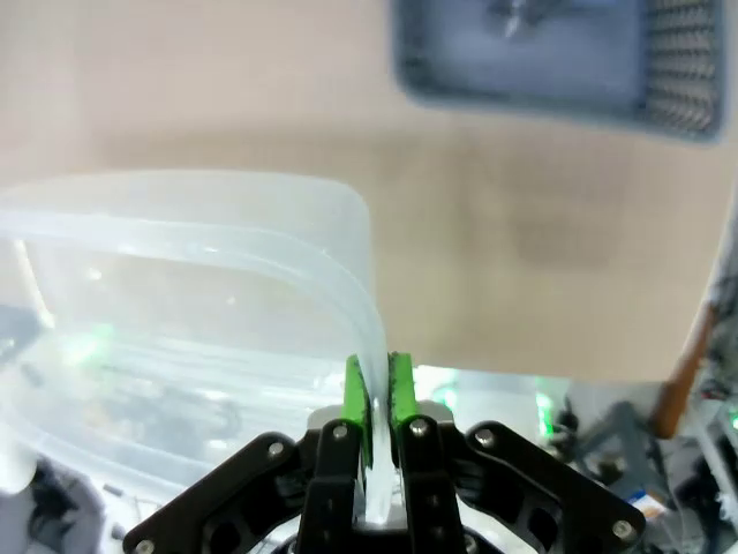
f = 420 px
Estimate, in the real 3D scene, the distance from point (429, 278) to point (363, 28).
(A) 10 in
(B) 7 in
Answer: (A)
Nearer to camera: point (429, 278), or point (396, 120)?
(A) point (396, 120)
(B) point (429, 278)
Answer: (A)
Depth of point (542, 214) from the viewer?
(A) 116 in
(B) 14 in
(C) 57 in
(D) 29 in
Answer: (B)
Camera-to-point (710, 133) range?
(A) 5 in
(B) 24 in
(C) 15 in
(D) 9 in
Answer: (D)
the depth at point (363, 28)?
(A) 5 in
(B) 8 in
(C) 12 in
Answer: (C)
